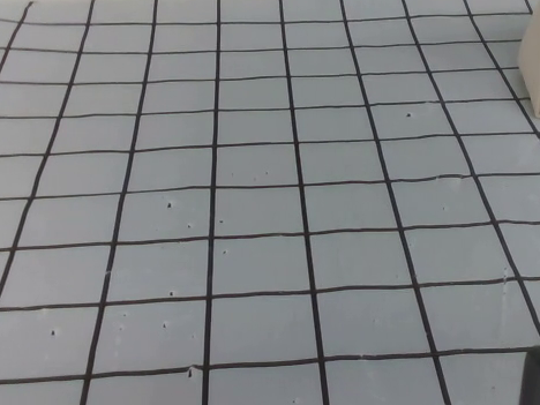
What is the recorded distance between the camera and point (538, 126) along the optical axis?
42.9 centimetres

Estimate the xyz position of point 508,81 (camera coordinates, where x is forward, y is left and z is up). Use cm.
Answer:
(47.2, -16.2, 8.3)

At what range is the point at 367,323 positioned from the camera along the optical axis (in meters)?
0.31

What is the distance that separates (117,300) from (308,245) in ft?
0.32

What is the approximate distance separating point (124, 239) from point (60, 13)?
11.06 inches

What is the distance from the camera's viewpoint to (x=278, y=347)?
11.86 inches

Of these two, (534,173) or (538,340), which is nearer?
(538,340)

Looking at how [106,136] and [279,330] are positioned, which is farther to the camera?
[106,136]

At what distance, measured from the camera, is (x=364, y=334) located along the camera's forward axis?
0.30 metres

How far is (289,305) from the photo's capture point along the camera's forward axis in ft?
1.05

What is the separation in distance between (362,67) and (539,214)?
0.589 feet

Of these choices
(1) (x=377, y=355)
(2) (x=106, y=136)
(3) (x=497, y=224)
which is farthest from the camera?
(2) (x=106, y=136)

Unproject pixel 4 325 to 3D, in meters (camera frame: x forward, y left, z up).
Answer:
(0.316, 0.118, -0.055)

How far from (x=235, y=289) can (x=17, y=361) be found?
9.8 cm

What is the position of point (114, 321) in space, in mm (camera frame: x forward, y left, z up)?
(316, 69, -53)

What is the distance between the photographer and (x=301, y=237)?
0.36 meters

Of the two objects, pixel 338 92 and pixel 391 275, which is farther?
pixel 338 92

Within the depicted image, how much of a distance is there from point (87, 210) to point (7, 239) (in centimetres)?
4.1

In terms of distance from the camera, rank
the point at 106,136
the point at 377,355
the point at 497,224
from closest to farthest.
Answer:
the point at 377,355 < the point at 497,224 < the point at 106,136

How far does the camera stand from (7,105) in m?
0.46

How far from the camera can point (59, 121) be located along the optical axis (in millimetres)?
445

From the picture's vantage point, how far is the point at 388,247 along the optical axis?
1.142 ft

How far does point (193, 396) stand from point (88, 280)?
0.09m
